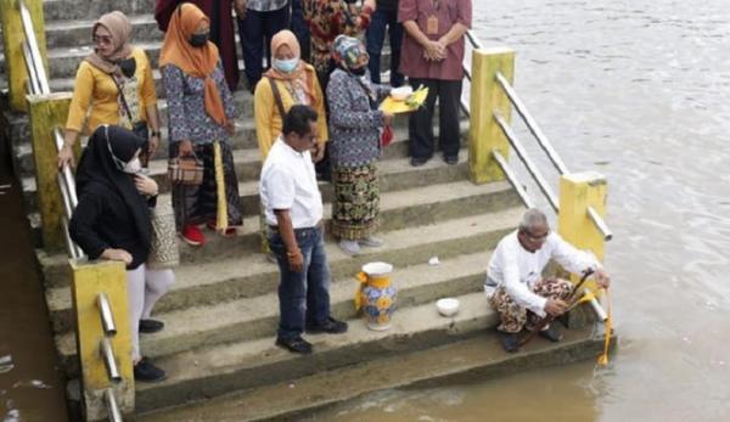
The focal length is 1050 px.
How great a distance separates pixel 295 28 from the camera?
8211 mm

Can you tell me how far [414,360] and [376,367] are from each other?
28cm

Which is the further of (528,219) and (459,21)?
(459,21)

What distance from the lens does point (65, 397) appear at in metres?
6.63

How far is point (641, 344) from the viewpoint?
25.3 feet

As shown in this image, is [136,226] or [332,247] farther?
[332,247]

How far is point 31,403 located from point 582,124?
8.69m

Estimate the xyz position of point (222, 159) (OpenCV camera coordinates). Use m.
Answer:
(-0.95, -0.34, 6.96)

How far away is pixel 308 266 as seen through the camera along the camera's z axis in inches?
258

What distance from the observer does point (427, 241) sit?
25.2 feet

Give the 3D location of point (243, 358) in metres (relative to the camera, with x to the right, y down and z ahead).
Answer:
(-0.76, 0.92, 6.56)

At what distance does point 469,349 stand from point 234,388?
1.64 meters

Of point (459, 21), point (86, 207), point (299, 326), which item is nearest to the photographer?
point (86, 207)

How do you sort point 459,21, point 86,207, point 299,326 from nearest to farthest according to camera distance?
point 86,207, point 299,326, point 459,21

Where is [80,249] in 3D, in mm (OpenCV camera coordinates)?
(-1669, 229, 6145)

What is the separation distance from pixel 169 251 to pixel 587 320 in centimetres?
311

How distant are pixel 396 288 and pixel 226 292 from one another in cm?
117

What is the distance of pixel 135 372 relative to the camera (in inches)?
247

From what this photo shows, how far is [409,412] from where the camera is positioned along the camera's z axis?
6555 mm

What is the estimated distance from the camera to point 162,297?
6762 mm

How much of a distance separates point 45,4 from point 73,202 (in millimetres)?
3460

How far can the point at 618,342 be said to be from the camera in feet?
25.2

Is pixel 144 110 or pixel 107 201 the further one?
pixel 144 110
